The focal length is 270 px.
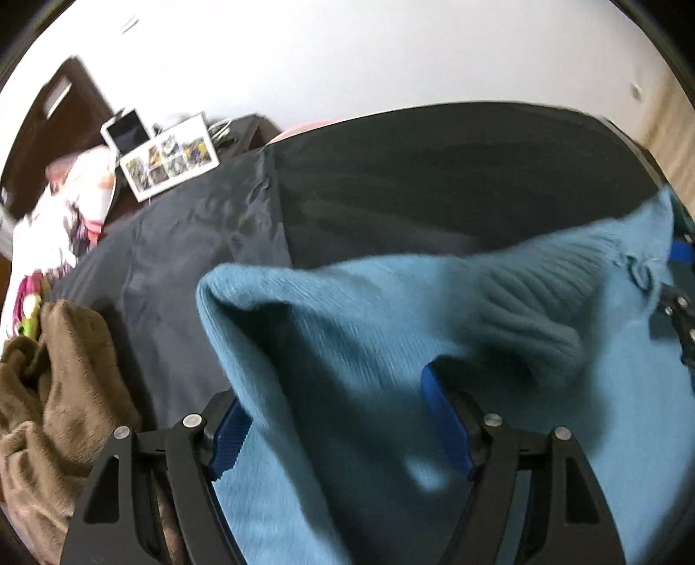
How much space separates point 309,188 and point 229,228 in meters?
0.068

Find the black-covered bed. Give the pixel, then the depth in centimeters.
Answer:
(435, 174), 17.7 centimeters

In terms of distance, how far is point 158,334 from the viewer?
0.513 feet

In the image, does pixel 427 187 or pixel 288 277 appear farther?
pixel 427 187

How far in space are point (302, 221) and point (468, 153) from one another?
5.94 inches

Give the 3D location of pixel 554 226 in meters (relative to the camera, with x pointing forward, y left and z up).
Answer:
(0.146, -0.156, 0.050)

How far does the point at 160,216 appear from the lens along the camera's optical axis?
21.3cm

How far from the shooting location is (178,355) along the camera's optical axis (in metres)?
0.147

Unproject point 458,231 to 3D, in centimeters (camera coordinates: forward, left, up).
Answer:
(15.3, -7.3, 3.9)

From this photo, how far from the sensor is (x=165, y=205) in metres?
0.219

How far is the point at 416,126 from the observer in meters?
0.207

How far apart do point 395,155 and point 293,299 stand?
0.504ft

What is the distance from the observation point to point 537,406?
0.289 feet

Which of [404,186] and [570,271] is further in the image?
[404,186]

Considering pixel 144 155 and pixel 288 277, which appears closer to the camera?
pixel 288 277

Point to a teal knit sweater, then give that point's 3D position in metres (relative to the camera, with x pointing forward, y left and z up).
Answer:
[435, 330], at (0.105, -0.038, -0.015)

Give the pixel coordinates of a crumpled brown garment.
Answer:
(57, 383)

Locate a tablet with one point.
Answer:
(126, 133)

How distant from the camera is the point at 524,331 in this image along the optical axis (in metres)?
0.095

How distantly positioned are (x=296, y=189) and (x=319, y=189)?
0.061 ft

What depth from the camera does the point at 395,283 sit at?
0.110 m
